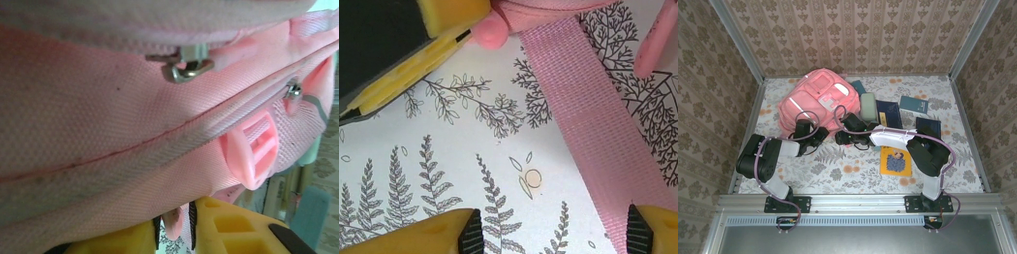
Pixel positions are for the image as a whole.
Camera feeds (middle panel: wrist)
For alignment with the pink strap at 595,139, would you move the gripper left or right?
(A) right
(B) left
A
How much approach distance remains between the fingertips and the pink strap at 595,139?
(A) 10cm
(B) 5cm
B
